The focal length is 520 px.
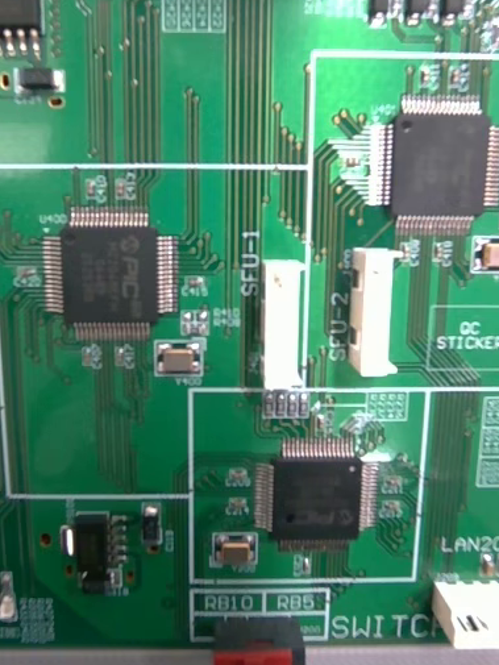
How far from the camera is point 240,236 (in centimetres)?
5.3

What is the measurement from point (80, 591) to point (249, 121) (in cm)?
5.6

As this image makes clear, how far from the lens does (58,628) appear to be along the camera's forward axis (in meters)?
0.062

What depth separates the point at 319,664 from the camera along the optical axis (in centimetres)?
6.5

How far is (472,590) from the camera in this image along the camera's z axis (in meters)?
0.063

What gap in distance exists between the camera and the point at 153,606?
6.2 cm

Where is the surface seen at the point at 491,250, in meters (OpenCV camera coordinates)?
(0.026, -0.009, 0.055)

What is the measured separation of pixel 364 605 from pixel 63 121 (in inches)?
2.52

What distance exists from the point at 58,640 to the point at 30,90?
0.062 meters

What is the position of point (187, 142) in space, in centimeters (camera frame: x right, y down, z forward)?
(-0.6, -1.9, 5.1)

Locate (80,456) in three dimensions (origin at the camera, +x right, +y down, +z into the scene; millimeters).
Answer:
(-19, 14, 57)

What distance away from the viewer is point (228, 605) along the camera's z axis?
2.47 inches

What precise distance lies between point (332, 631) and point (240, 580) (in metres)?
0.013

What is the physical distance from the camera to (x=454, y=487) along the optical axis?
61 mm

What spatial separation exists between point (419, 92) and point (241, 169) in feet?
0.064

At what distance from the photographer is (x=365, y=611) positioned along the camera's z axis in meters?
0.064

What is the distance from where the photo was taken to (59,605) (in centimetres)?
6.1
